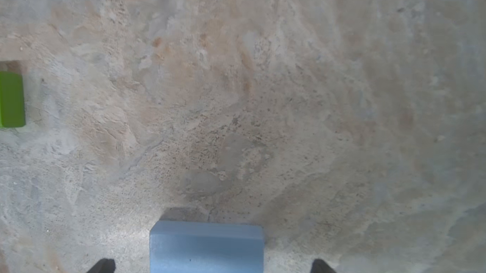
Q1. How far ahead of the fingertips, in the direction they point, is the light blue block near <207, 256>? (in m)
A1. 0.019 metres

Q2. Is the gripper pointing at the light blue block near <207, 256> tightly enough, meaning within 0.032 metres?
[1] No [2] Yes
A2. 2

